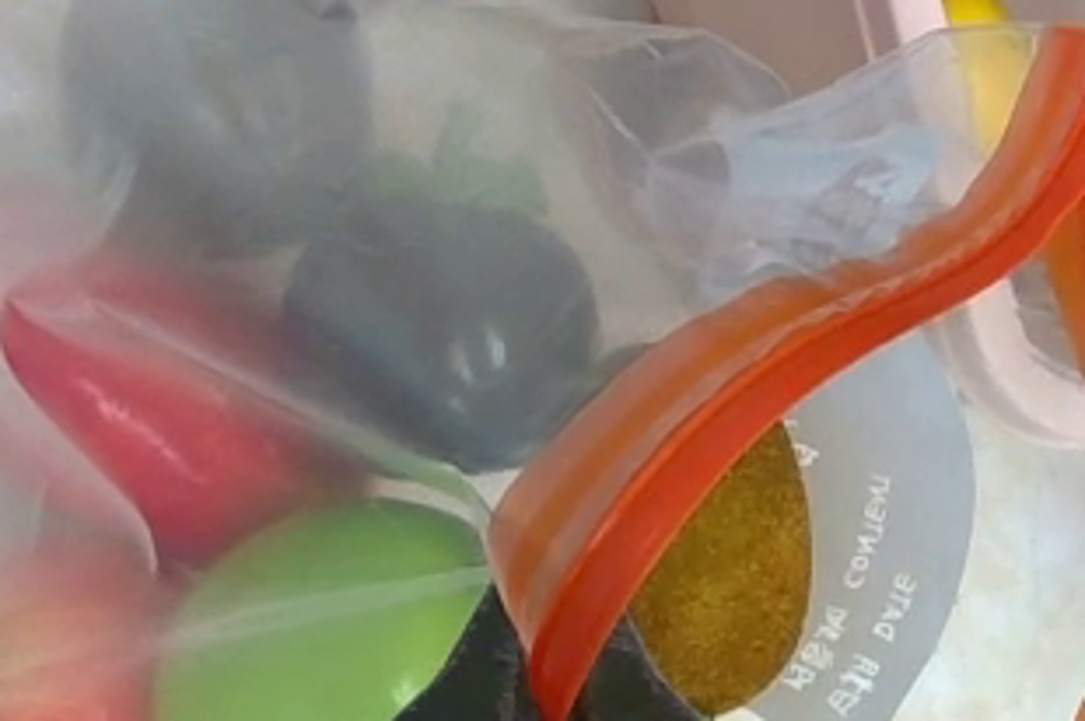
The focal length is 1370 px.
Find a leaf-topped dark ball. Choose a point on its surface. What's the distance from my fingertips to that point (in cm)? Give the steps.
Where the fingertips would meet: at (558, 605), depth ≈ 14.9 cm
Leaf-topped dark ball: at (208, 61), depth ≈ 34.7 cm
Ahead = object depth − fingertip depth = 34.7 − 14.9 = 19.8 cm
Right of the fingertips ≈ -8.8 cm
Down from the fingertips ≈ -11.3 cm
Distance = √(ahead² + right² + down²) = √(19.8² + (-8.8)² + (-11.3)²) = 24.4 cm
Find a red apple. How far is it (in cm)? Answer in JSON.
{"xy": [15, 698], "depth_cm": 30.9}
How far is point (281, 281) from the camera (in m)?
0.35
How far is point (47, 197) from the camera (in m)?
0.34
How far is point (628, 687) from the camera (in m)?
0.11
